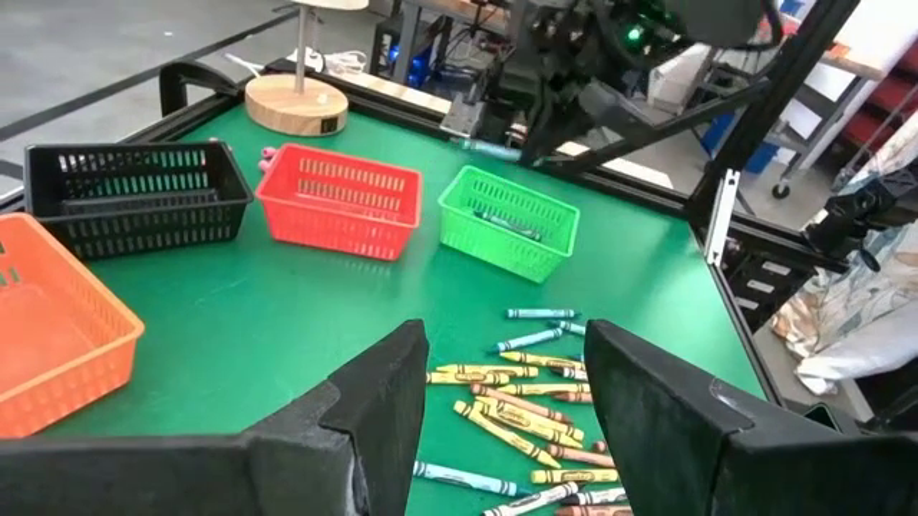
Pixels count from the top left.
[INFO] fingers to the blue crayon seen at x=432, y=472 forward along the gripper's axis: 15.4 centimeters
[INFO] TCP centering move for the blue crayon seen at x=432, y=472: left: 3.1 centimeters / down: 18.9 centimeters
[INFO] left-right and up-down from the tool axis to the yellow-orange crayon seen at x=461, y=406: left: 1.2 centimeters / down: 17.7 centimeters
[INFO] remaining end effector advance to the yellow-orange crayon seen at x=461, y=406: 21.1 centimeters
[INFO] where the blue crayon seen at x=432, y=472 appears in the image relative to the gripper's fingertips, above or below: below
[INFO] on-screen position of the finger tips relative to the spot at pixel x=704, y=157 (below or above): below
